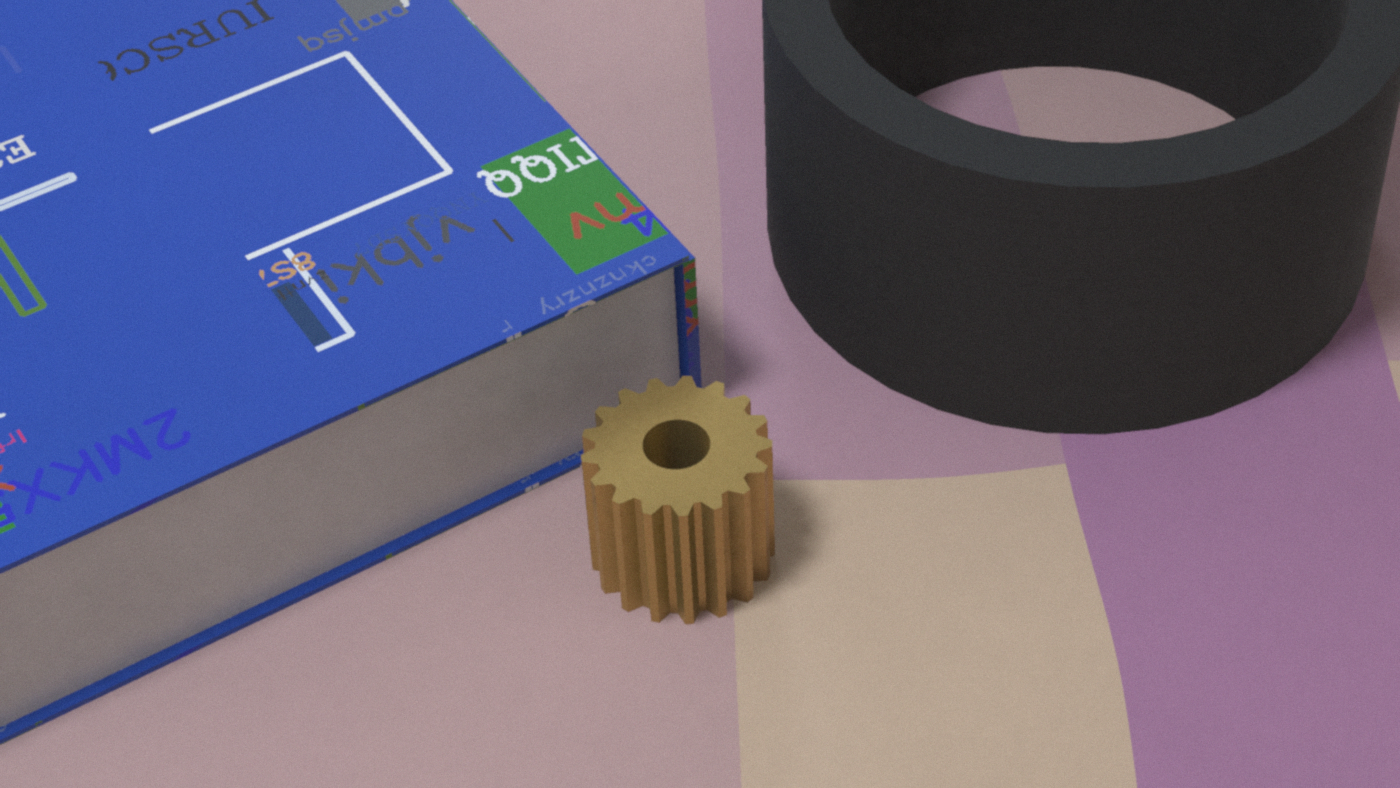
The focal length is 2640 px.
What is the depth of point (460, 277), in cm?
36.8
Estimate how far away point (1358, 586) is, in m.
0.364
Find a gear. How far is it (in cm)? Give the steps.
Pixel: (679, 499)
Edges: (675, 385), (680, 617)
Size in pixels = √((680 − 675)² + (617 − 385)²) = 232 px
Real size ≈ 3.2 cm
Depth = focal length × real size ÷ size in pixels = 2640 × 3.2 ÷ 232 = 36.4 cm
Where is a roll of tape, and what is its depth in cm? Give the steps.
Pixel: (1077, 231)
Edges: (767, 217), (1376, 217)
Size in pixels = 1376 − 767 = 609 px
Real size ≈ 9.0 cm
Depth = focal length × real size ÷ size in pixels = 2640 × 9.0 ÷ 609 = 39.0 cm
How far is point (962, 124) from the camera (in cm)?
36.1
